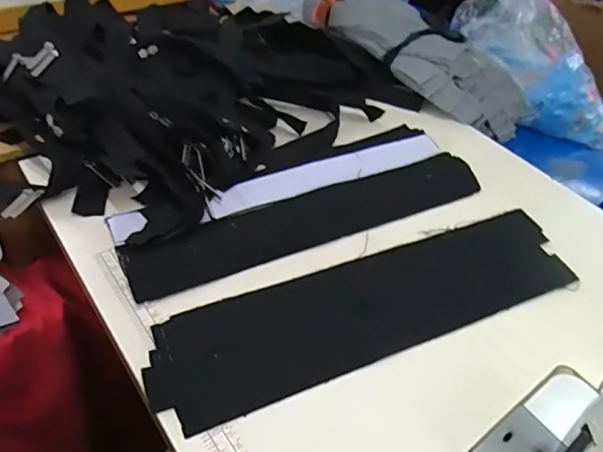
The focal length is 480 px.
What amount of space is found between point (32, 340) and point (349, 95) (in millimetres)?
519

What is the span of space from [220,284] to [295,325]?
8.0 cm

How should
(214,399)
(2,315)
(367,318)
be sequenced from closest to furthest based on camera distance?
(214,399), (367,318), (2,315)

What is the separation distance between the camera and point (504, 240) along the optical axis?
0.51 meters

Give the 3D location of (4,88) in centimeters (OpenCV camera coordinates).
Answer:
(-35.9, -16.6, 58.3)

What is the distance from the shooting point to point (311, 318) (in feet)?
1.37

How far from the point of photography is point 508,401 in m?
0.39

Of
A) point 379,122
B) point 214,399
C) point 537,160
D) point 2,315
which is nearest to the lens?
point 214,399

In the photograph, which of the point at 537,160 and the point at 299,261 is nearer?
the point at 299,261

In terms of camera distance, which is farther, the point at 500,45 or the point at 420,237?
the point at 500,45

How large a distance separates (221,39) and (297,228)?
30.7cm

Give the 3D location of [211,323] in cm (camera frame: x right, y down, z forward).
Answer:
(-7.6, 8.2, 40.4)

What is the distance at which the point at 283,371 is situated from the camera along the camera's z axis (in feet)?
1.25

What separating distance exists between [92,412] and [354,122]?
0.51 meters

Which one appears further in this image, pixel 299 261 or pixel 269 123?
pixel 269 123

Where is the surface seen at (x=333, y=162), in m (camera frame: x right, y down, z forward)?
(0.037, -0.074, 0.560)

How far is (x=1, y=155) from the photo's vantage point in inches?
20.89

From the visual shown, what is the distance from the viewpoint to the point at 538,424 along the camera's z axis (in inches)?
14.65

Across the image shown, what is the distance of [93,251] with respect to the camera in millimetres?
452

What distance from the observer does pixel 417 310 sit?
0.44 metres

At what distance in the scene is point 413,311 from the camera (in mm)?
435

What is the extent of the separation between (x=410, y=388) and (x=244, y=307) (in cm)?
15.4

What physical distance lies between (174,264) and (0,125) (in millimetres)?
316
